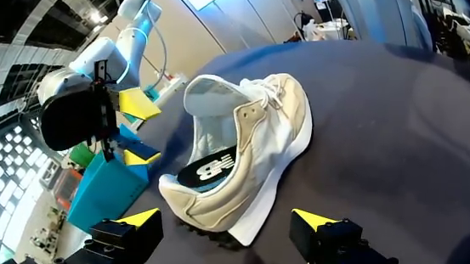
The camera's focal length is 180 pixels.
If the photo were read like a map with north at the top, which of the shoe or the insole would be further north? The shoe.
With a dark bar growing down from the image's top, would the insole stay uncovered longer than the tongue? Yes.
